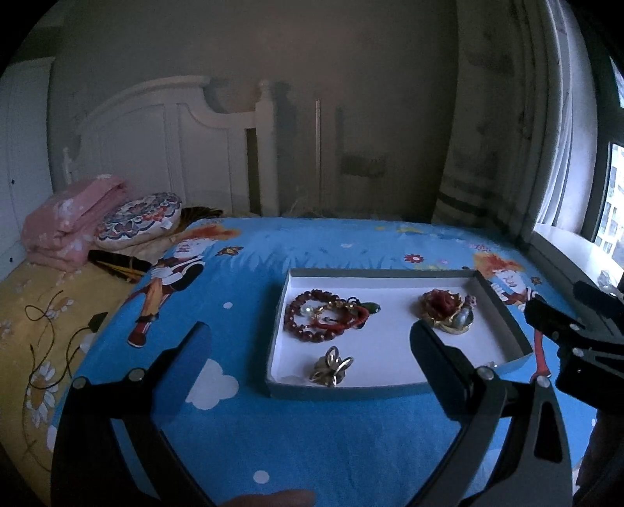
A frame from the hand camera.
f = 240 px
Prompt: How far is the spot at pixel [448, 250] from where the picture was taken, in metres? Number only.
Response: 0.437

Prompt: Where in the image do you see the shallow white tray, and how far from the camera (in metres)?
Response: [390, 273], 0.322 meters

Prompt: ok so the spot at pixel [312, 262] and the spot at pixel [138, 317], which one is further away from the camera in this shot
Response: spot at pixel [312, 262]

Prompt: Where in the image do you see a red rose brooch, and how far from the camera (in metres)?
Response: [447, 312], 0.255 meters

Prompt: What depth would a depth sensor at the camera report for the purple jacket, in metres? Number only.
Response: no purple jacket in view

